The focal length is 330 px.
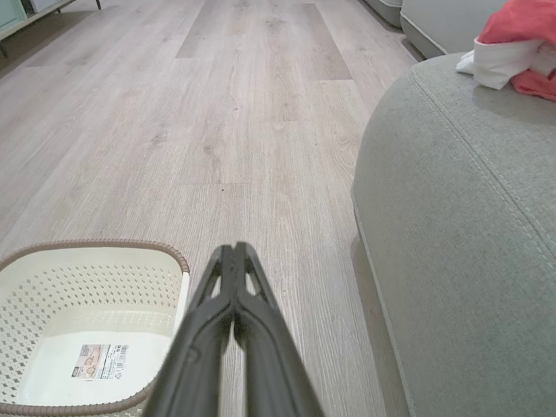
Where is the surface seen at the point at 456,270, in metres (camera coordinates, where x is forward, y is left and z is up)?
(0.300, -0.146, -0.051)

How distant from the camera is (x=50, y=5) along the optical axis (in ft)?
5.25

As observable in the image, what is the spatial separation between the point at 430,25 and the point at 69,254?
1363 mm

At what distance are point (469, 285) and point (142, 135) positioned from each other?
0.96 metres

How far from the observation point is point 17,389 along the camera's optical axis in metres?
0.45

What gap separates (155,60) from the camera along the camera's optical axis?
148.3 centimetres

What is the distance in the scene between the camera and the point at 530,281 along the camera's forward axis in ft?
0.78

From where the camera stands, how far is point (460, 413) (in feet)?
0.94

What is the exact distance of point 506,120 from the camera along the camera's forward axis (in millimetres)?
331

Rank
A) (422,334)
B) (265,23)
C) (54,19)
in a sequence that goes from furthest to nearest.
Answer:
(54,19), (265,23), (422,334)

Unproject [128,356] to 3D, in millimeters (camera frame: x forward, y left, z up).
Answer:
(503, 232, -231)

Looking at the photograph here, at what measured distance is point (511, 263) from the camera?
0.25 metres

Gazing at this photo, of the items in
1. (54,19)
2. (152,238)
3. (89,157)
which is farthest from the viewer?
(54,19)

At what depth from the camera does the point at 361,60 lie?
1431 millimetres

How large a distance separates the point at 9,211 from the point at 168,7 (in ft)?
6.87

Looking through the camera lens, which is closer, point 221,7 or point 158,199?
point 158,199

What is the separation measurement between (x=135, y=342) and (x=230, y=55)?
1.35m

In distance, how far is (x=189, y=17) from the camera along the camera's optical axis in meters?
2.05

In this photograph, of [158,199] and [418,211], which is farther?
[158,199]

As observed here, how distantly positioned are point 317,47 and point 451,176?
4.662 feet

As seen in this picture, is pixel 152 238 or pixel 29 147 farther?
pixel 29 147

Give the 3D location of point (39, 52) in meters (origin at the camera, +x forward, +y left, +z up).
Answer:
(1.631, 1.289, 0.852)

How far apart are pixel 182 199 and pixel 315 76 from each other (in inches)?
32.10
